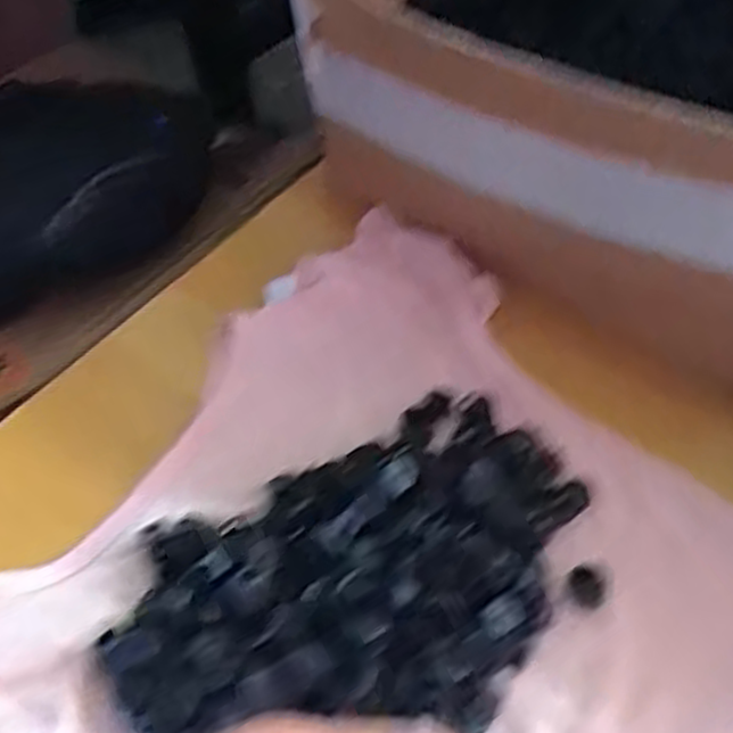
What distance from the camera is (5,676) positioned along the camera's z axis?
35.3 cm

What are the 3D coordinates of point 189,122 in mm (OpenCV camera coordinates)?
(-117, -164, 579)

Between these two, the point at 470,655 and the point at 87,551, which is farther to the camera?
the point at 87,551

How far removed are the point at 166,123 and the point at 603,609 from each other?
0.410 m

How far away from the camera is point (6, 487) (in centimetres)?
43.2

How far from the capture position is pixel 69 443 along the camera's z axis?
0.444m

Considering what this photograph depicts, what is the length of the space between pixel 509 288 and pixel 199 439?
0.557ft

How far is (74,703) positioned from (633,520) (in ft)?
0.768

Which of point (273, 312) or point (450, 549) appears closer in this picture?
point (450, 549)

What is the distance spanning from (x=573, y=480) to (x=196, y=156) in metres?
0.347

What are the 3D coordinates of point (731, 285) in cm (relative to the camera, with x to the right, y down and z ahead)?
(15.8, -3.5, 35.7)

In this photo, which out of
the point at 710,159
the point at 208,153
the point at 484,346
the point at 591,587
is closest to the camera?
the point at 710,159

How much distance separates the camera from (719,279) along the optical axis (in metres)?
0.359

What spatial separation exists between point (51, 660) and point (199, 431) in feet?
0.356

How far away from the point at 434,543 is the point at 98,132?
0.390 meters

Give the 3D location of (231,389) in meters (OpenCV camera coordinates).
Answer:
(-0.064, 0.011, 0.422)

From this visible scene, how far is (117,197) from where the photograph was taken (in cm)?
55.8

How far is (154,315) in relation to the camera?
0.461 meters

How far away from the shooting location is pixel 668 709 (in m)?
0.331

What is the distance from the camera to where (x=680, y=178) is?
33.4cm

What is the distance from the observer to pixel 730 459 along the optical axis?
416mm

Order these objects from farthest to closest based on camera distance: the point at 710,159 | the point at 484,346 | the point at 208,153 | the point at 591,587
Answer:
1. the point at 208,153
2. the point at 484,346
3. the point at 591,587
4. the point at 710,159

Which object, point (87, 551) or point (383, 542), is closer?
point (383, 542)
